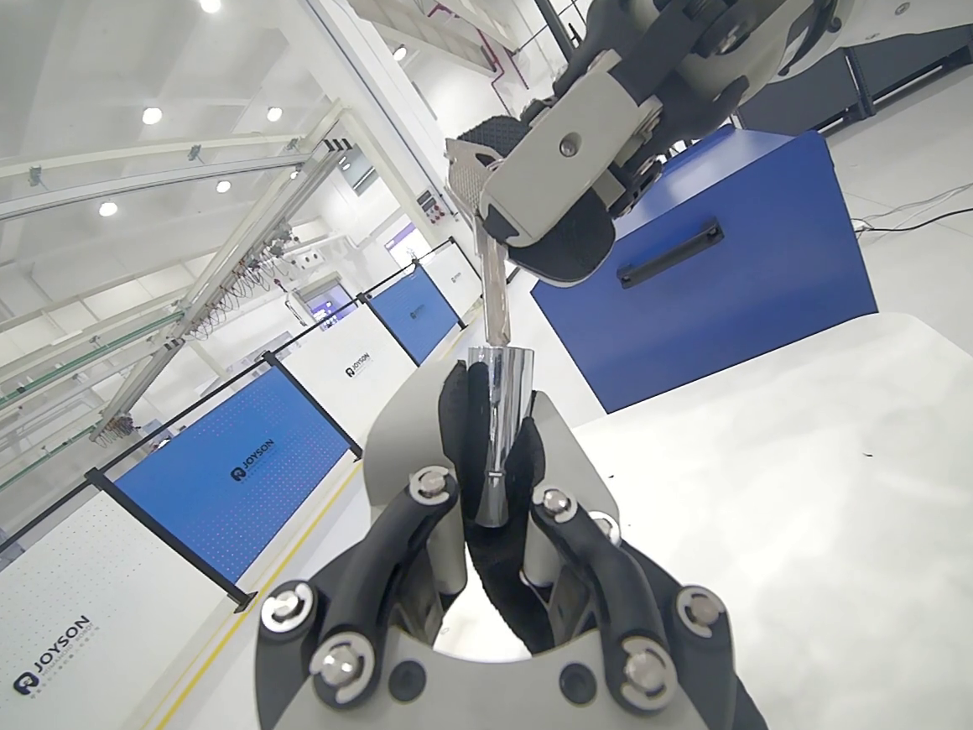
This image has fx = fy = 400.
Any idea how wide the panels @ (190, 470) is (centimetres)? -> It measures about 92.4 cm.
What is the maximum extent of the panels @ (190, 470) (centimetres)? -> 133.2 cm end to end.
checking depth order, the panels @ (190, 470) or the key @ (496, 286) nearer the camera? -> The key is nearer the lens.
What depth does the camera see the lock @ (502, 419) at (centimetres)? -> The lock @ (502, 419) sits about 11.7 cm away.
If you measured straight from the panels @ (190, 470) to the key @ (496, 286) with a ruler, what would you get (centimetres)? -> It comes to 320.3 cm.
